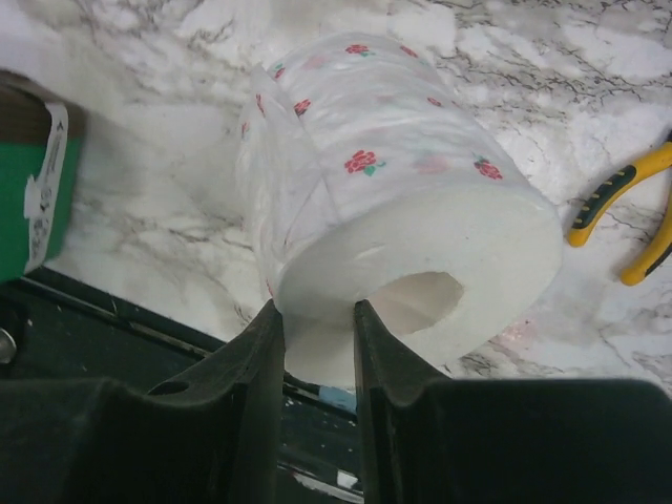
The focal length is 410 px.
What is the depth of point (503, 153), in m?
0.135
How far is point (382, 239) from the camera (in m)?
0.113
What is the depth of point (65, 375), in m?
0.336
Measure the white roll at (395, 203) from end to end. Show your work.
Real size ≈ 14.9 cm
Opposite edges: (348, 34), (441, 363)
Size in pixels = √((441 - 348)² + (363 - 34)²) = 342 px
